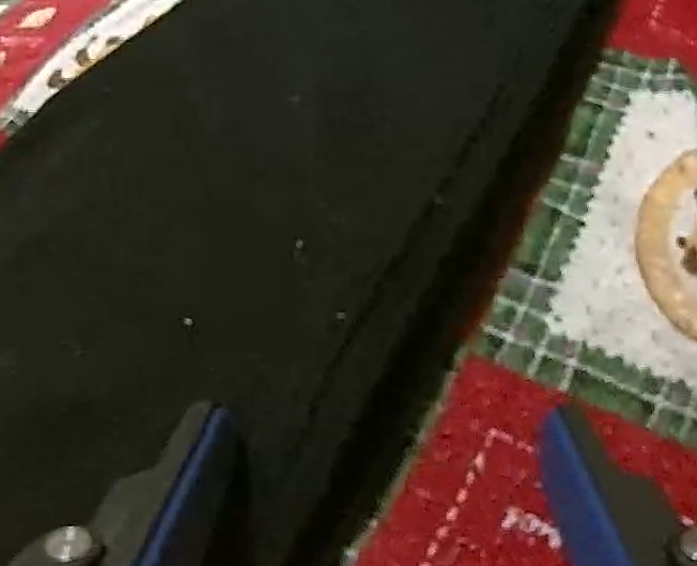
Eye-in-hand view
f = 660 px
1. Tell me how much more distant the spot at column 321, row 65 is than the spot at column 371, row 383.
Roughly 4.5 cm.
2. Depth of the spot at column 139, row 385 from the viewer?
About 12.6 cm from the camera.
3. Which is closest to the camera between the spot at column 537, row 496 and the spot at column 439, row 88?
That would be the spot at column 537, row 496.
4. Estimate depth: the spot at column 90, row 154.
Somewhere near 16.5 cm.
